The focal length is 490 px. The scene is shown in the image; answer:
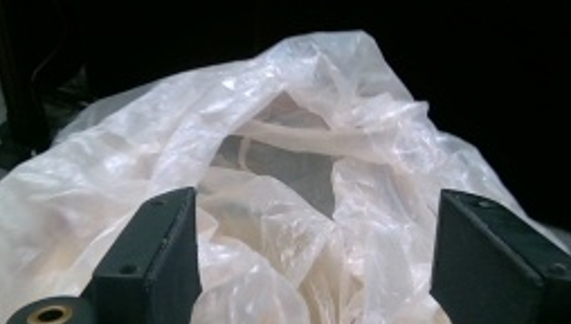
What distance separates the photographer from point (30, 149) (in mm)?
1623

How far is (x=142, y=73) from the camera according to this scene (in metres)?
1.50

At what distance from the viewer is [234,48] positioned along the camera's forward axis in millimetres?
1340

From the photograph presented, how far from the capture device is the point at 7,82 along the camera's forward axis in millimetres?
1502

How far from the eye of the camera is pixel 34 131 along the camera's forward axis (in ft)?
5.32

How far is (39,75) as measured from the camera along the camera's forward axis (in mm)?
1557

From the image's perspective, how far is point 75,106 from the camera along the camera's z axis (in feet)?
5.92

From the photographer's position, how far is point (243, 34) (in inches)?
51.35
